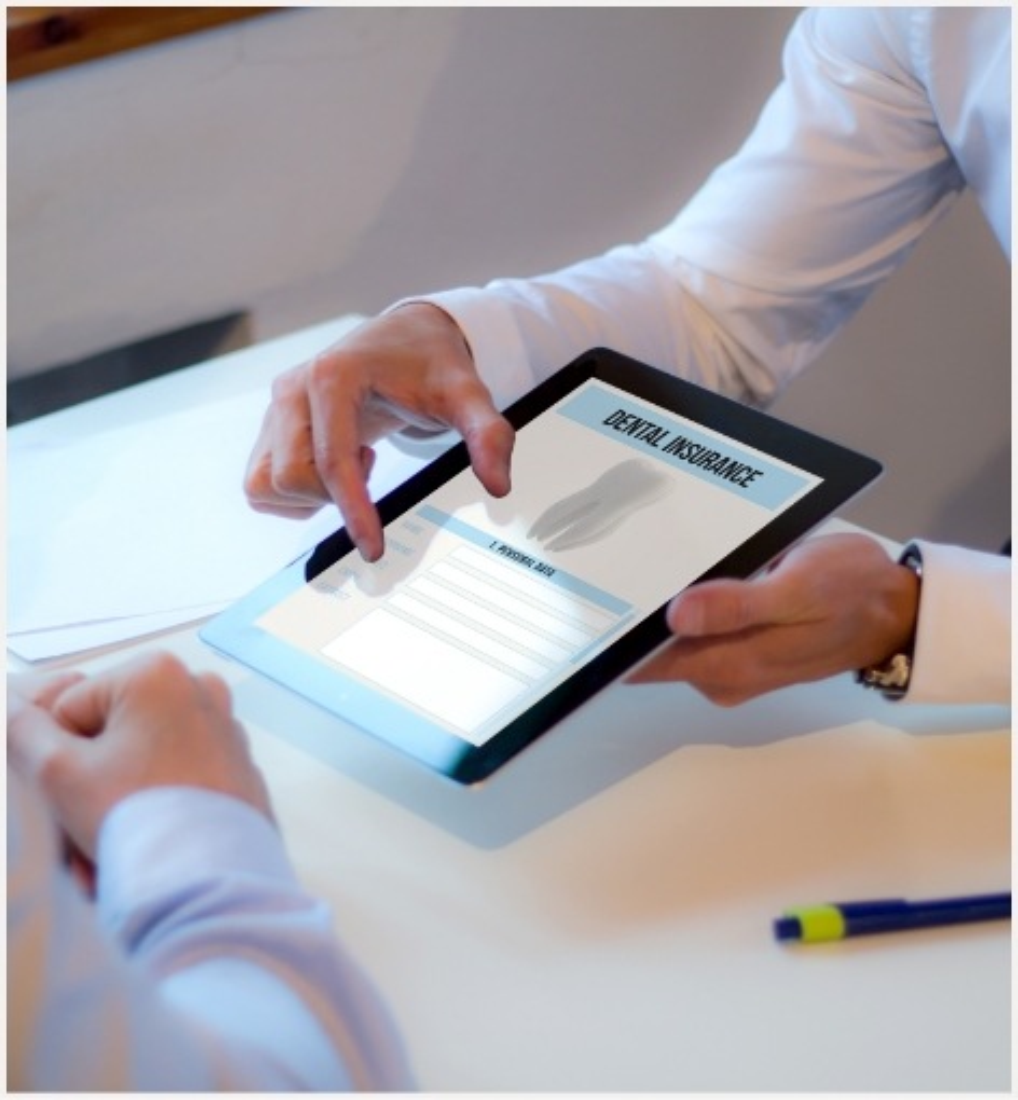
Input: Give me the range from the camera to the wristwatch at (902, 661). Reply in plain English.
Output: 104.6 centimetres.
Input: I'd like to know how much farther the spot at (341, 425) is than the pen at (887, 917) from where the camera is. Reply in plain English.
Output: Roughly 14.5 centimetres.
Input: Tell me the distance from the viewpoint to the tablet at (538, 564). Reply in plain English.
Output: Approximately 101.4 centimetres.
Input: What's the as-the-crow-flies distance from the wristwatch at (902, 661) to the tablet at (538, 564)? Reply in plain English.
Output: I get 15.0 centimetres.
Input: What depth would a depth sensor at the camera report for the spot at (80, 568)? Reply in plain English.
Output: I'd say 112.7 centimetres.
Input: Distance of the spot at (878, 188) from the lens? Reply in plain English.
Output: Somewhere near 128.7 centimetres.
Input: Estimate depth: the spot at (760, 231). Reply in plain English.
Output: Roughly 127.6 centimetres.
